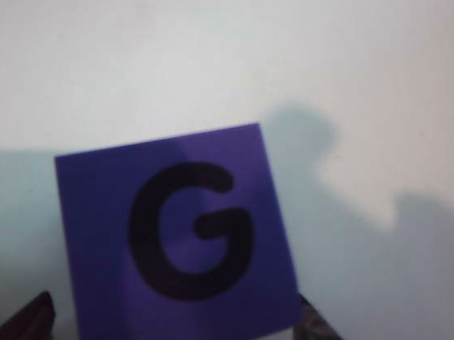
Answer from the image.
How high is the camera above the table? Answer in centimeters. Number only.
13.9
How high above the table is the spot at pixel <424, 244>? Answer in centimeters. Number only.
0.0
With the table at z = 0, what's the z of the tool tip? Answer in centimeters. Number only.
3.8
